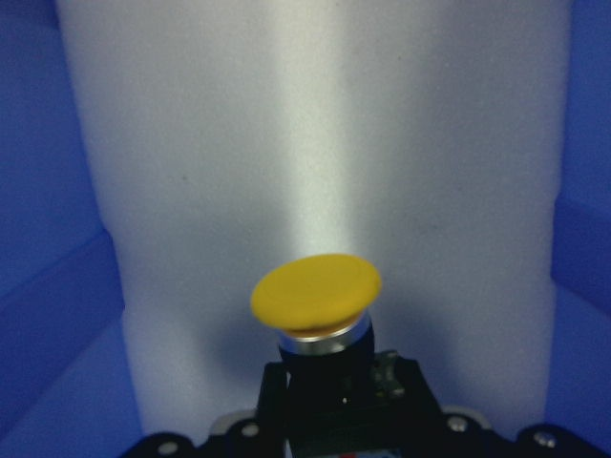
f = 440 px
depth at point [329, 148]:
16.4cm
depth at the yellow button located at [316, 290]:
14.1cm
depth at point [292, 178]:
16.7cm
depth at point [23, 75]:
13.0cm
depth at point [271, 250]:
17.4cm
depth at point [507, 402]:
19.1cm
